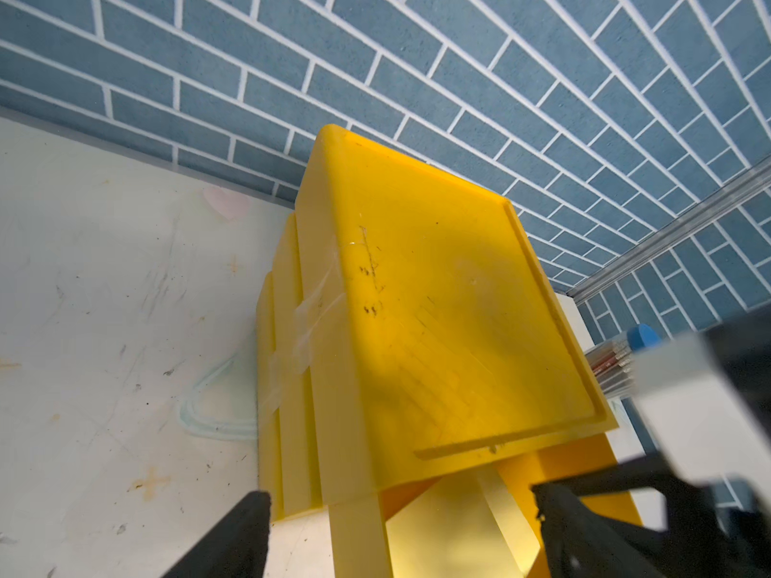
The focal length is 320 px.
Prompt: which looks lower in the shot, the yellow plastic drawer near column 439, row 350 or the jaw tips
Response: the jaw tips

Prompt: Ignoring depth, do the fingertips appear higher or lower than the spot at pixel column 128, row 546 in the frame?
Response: higher

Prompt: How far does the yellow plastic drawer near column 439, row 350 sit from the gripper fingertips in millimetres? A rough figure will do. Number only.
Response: 82

